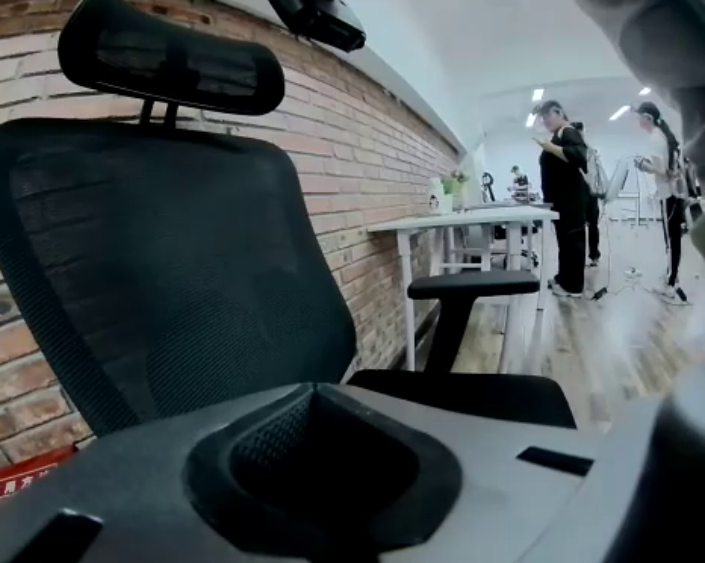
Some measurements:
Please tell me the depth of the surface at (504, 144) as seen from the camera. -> ~120.9 inches
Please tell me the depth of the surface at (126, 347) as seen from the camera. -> ~6.3 inches
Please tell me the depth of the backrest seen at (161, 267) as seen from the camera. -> ~8.5 inches
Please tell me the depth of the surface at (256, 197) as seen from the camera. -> ~15.1 inches
